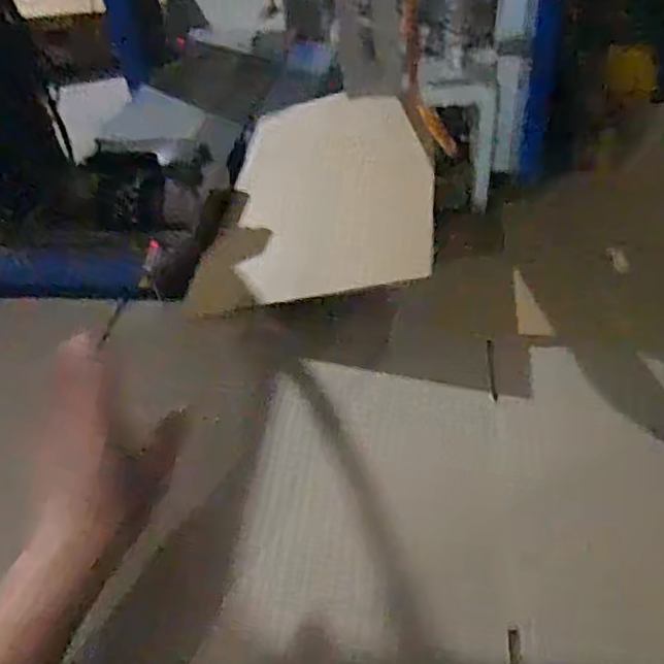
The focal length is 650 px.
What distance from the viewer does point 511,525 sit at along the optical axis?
423mm

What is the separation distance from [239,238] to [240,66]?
19.86 inches

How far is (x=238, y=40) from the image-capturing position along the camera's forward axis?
100.1 cm

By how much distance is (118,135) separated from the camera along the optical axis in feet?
3.00

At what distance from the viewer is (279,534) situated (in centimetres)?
42.9

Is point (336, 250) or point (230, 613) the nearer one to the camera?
point (230, 613)

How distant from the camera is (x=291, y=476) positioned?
462 millimetres

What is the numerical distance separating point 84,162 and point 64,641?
0.67 m

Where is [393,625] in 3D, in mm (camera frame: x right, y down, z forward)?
(36, 172, 380)

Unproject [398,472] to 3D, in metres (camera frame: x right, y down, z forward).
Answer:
(0.047, 0.100, 0.461)

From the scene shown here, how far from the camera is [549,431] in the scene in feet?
1.56

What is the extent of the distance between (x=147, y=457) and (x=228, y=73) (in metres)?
0.79

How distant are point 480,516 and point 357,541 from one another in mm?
84

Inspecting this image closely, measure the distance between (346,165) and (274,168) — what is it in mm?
83

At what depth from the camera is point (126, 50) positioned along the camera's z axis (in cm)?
91.0

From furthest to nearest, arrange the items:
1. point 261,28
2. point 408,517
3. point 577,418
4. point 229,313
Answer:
point 261,28 → point 229,313 → point 577,418 → point 408,517

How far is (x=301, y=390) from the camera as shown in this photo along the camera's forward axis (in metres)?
0.51

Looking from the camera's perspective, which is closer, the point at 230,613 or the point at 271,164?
the point at 230,613

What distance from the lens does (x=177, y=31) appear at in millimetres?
950

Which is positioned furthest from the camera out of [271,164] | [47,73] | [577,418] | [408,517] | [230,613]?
[47,73]

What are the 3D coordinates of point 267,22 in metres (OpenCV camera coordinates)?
(-0.099, -0.478, 1.002)

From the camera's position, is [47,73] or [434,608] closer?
[434,608]

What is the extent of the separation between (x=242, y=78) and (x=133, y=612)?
865mm
